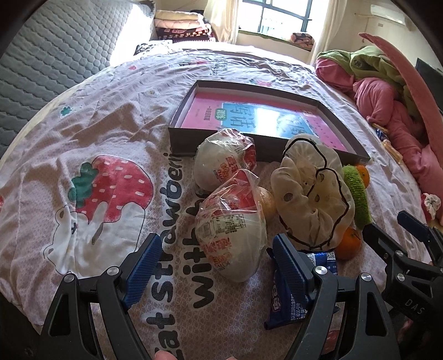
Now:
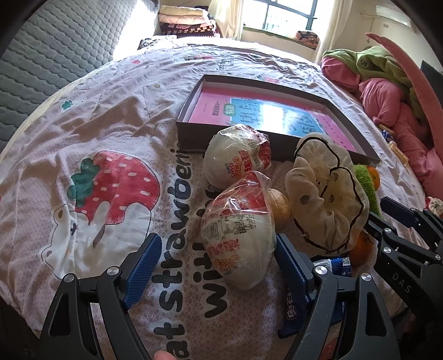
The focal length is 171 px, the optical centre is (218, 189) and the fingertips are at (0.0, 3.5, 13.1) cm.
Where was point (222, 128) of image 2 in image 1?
[211, 133]
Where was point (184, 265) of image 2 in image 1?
[175, 258]
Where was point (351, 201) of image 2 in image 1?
[337, 201]
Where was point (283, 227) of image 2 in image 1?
[269, 223]
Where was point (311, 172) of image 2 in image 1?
[296, 171]
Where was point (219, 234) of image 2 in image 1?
[211, 233]
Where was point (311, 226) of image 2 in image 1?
[295, 223]
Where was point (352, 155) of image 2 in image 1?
[341, 155]
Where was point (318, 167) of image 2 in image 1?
[305, 168]
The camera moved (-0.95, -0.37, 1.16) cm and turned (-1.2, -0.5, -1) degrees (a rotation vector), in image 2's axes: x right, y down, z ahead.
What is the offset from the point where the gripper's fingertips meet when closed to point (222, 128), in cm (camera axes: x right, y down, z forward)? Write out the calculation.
Same point in image 1: (211, 133)
Lens distortion: small
Corrected for the turn = (211, 133) rotated by (1.2, 0.5, 1) degrees = (213, 129)
Shift in x = 213 - 222 = -9 px, too small to triangulate
Estimated depth ≈ 16.6 cm
Right of the camera ≈ 0.3 cm
Down from the camera ≈ -6.2 cm
Offset = (right, down, depth) - fingertips = (0.3, -6.2, 16.6) - (0.0, 3.5, 13.1) = (0.3, -9.7, 3.5) cm
Would closing now pinch that exact spot? no
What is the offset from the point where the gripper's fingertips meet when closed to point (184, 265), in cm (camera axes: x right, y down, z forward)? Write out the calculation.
Same point in image 1: (175, 258)
Lens distortion: small
Corrected for the turn = (175, 258) rotated by (1.2, 0.5, 1) degrees = (176, 253)
Shift in y = 253 - 265 = -12 px
Pixels from centre = 253 - 189 = 64 px
Depth = (focal length × move down - pixels from centre × move ahead) / shift = (171 × (-0.37) - 64 × 1.16) / (-12) = (-63.27 - 74.24) / (-12) = -137.51 / (-12) = 11.5 cm
Right of the camera ≈ -2.5 cm
Down from the camera ≈ 5.5 cm
Offset = (right, down, depth) - fingertips = (-2.5, 5.5, 11.5) - (0.0, 3.5, 13.1) = (-2.5, 2.0, -1.6) cm
Would closing now pinch that exact spot? maybe
